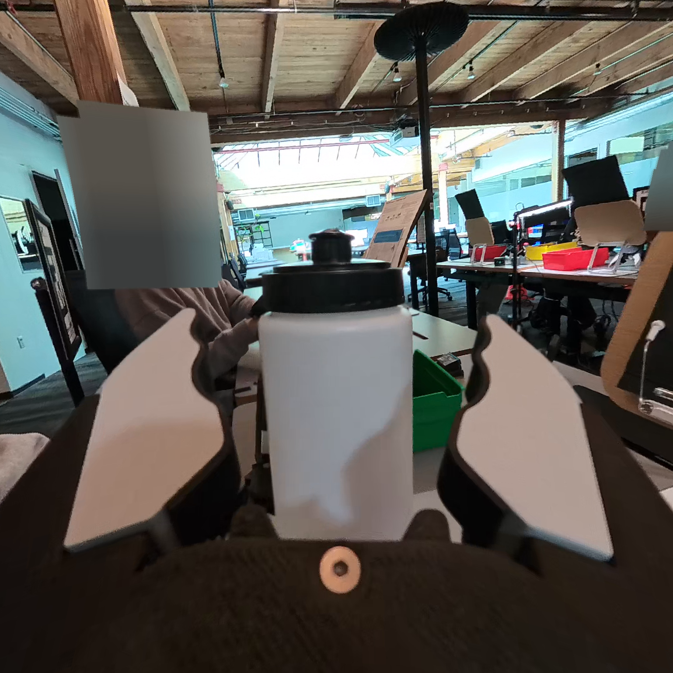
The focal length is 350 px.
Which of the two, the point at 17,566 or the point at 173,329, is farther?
the point at 173,329

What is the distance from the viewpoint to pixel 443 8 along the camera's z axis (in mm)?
1351

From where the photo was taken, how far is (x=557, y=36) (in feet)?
14.67

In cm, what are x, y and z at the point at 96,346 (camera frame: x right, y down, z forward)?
(-71.3, 2.9, 107.0)

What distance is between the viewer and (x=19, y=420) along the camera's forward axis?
2.89 m

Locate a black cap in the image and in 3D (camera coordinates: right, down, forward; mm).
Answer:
(333, 279), at (-1, -23, 138)

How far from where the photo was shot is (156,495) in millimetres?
65

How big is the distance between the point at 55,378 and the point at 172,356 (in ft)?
16.29

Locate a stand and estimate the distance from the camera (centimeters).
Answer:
(629, 337), 40.0 centimeters

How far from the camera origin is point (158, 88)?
15.960 ft

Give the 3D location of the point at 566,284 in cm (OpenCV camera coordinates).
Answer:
(137.0, -31.3, 204.8)

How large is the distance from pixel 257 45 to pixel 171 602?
5.49 m

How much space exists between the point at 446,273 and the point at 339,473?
347.4 cm

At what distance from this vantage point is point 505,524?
0.06 m

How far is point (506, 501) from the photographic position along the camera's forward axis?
0.211 ft

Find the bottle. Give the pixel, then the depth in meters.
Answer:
[336,416], 0.141 meters

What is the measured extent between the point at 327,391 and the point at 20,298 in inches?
198.68

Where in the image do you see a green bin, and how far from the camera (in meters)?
(436, 411), 0.541 meters

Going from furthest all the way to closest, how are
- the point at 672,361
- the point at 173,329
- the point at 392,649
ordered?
the point at 672,361, the point at 173,329, the point at 392,649

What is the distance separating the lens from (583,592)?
0.173 ft
